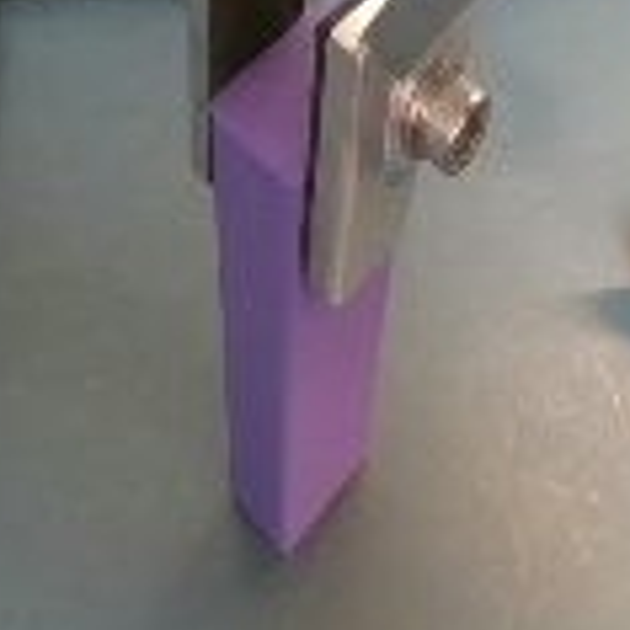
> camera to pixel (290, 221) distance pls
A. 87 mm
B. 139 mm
B
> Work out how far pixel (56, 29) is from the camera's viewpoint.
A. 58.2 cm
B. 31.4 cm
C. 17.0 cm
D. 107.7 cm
B
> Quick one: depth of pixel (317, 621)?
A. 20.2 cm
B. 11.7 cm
A
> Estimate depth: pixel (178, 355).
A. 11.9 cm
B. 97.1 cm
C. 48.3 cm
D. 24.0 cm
D
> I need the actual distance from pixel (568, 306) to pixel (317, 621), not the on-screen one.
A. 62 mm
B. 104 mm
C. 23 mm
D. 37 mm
B
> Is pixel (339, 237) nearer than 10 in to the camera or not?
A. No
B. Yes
B
